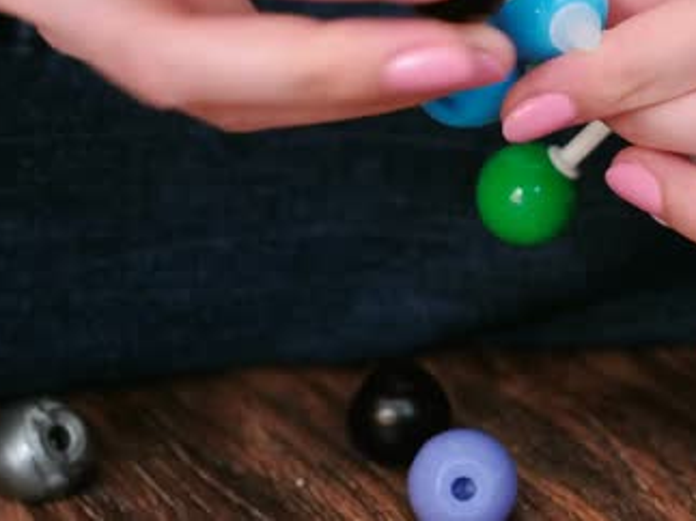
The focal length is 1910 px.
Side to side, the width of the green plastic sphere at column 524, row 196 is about nineteen millimetres.
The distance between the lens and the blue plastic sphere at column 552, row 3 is two hundred ninety-nine millimetres.
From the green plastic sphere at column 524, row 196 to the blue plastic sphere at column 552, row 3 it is sixty-three millimetres.
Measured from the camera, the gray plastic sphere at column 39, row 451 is three hundred fifty-five millimetres away.
